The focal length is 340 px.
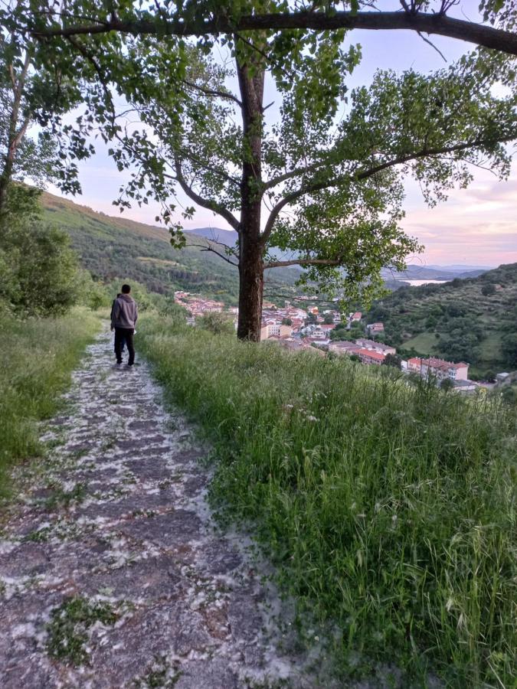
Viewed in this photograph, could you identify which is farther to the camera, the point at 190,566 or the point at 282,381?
the point at 282,381

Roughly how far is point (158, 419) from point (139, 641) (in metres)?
3.77

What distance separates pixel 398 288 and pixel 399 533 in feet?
40.4

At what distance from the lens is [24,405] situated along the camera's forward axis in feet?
17.0

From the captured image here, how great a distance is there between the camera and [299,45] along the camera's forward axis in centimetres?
437

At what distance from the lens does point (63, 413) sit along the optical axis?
5629 mm

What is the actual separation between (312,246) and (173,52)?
696 centimetres

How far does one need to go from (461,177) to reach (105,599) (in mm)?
13029

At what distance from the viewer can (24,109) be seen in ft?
17.1

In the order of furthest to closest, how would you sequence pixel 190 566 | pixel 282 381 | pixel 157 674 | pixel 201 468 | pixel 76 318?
pixel 76 318 > pixel 282 381 > pixel 201 468 > pixel 190 566 > pixel 157 674

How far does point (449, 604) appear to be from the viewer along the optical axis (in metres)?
1.70

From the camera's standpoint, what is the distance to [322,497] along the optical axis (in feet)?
9.14

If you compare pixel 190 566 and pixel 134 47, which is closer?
pixel 190 566

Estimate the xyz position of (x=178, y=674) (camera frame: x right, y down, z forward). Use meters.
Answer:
(-0.43, 1.74, 1.79)

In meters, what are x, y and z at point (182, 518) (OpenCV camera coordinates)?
(-0.70, 1.62, 3.15)

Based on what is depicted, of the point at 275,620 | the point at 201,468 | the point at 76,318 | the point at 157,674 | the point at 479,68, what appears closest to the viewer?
the point at 157,674

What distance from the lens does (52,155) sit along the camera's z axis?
1385 centimetres

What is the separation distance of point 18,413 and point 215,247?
26.7 ft

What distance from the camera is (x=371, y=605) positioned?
6.40 ft

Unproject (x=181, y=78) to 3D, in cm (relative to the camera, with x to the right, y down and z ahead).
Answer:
(-120, -418, 532)

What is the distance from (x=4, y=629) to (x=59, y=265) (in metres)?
23.3

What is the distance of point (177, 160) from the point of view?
10453 millimetres
